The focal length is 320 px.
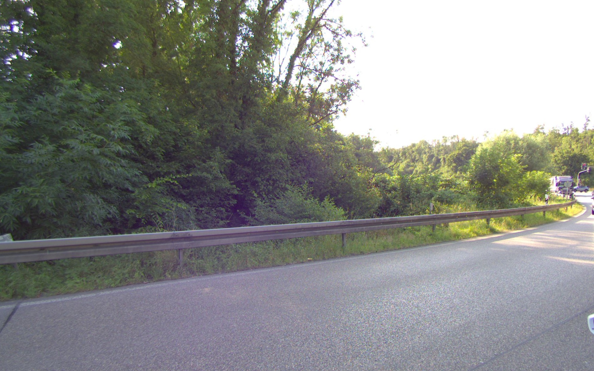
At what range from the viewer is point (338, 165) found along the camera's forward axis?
2172 centimetres

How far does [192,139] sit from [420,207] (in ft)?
44.4

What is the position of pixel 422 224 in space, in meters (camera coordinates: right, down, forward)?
(4.14, 1.25, 10.46)

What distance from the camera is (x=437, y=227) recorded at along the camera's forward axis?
11.3 meters

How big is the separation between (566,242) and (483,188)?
10639mm

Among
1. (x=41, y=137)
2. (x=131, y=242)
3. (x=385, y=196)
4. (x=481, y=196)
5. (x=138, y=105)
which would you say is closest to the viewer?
(x=131, y=242)

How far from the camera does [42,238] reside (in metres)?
5.58

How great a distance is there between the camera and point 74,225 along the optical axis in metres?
6.40

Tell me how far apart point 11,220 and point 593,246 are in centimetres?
1326

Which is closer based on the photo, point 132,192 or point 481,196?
point 132,192

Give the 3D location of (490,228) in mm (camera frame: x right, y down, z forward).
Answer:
(7559, 1615, 12454)

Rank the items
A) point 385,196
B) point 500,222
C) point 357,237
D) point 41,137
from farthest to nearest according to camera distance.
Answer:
point 385,196
point 500,222
point 357,237
point 41,137

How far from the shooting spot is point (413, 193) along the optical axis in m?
22.4

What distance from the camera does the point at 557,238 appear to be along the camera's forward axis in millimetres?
9920

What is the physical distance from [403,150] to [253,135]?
14261 millimetres

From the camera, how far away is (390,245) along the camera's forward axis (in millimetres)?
8442

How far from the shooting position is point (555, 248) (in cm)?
821

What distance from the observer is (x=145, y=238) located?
5.46 meters

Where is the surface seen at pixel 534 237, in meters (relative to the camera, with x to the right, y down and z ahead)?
(7.59, 1.59, 10.21)

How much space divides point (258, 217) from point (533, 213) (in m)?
15.6

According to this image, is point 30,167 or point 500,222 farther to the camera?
point 500,222

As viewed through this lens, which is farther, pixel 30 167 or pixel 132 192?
pixel 132 192

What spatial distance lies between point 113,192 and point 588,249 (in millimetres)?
12830
